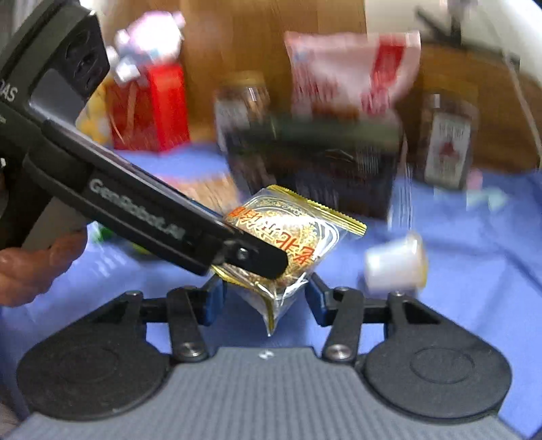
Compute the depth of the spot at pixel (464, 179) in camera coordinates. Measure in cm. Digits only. 27.6
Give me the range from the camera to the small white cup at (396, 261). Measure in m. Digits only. 0.154
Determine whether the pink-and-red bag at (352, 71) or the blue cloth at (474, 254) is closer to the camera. blue cloth
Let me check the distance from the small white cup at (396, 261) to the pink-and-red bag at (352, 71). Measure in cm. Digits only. 30.0
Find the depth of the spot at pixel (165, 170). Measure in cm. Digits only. 40.5
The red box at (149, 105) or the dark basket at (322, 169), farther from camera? red box
